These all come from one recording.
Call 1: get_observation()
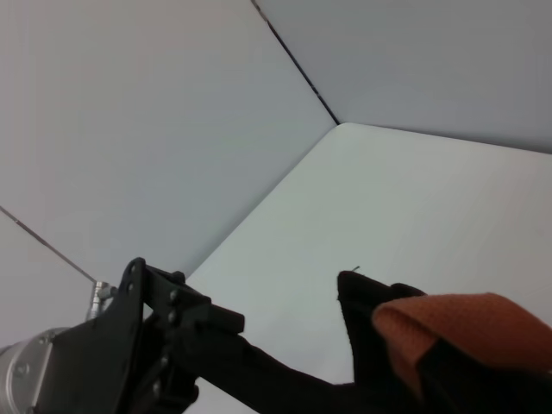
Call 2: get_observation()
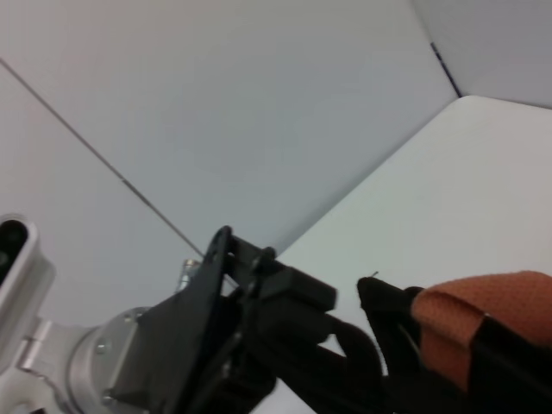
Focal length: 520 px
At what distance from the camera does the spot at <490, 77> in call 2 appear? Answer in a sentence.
That's 23.9 inches.
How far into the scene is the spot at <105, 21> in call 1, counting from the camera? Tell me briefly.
24.0 inches, roughly.
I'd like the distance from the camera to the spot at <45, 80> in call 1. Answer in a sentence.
It's 23.5 inches away.
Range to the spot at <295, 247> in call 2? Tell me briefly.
Depth: 26.2 inches.
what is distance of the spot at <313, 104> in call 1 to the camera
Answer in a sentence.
The depth is 30.0 inches.
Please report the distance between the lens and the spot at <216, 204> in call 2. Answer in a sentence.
The depth is 26.2 inches.
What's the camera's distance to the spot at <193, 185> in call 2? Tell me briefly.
About 25.4 inches from the camera.
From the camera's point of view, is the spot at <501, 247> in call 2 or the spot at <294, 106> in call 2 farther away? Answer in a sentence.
The spot at <294, 106> in call 2 is the more distant one.
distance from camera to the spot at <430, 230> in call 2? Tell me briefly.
21.2 inches or so.
